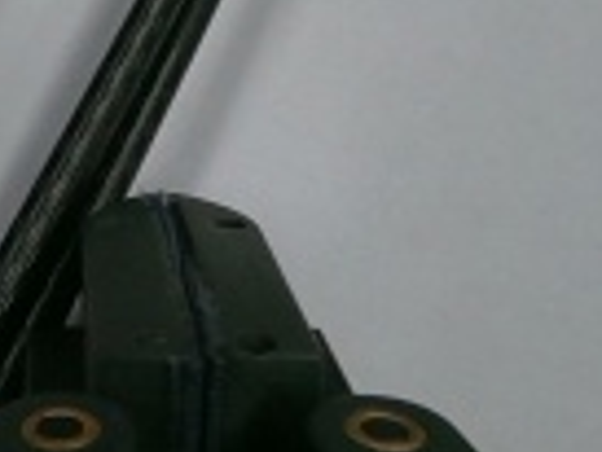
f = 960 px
Query: How far back from the lens is the black chopsticks at pixel (147, 63)? Answer in a sentence.
Result: The camera sees the black chopsticks at pixel (147, 63) at a depth of 11.7 cm.
Query: What is the depth value of point (301, 111)? Answer in a sentence.
Result: The camera depth at point (301, 111) is 13.1 cm.
Query: If I drew a straight line from the black chopsticks at pixel (147, 63) to point (15, 190), how long would it be? Answer in a sentence.
Result: The vector from the black chopsticks at pixel (147, 63) to point (15, 190) has a length of 2.3 cm.
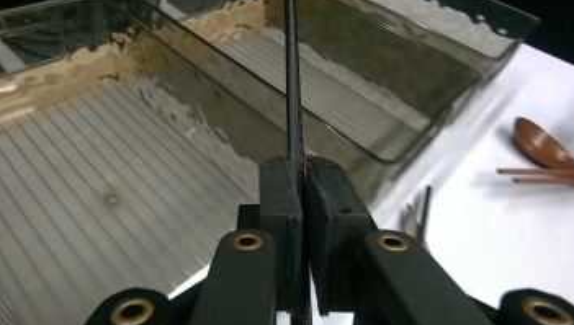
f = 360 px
Query: How far back from the lens is point (542, 206)? Answer in a sentence.
Result: The camera sees point (542, 206) at a depth of 31.1 cm.
Query: What is the depth value of point (103, 33)? Answer in a sentence.
Result: The camera depth at point (103, 33) is 28.7 cm.
Query: If I drew a straight line from point (71, 100) to point (542, 206), how long would it be? Answer in a sentence.
Result: The vector from point (71, 100) to point (542, 206) has a length of 40.8 cm.
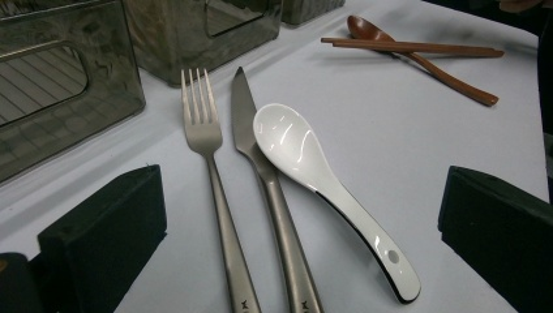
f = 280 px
Query: How far back from the lens is the fork at pixel (208, 140)? Answer in a sentence.
Result: The camera sees the fork at pixel (208, 140) at a depth of 18.9 cm.
Query: What is the depth value of point (90, 179)? Answer in a sentence.
Result: The camera depth at point (90, 179) is 16.0 cm.
Query: If I drew a straight line from point (458, 17) to the fork at pixel (208, 140), how long would it be? Answer in a sentence.
Result: The vector from point (458, 17) to the fork at pixel (208, 140) has a length of 47.6 cm.
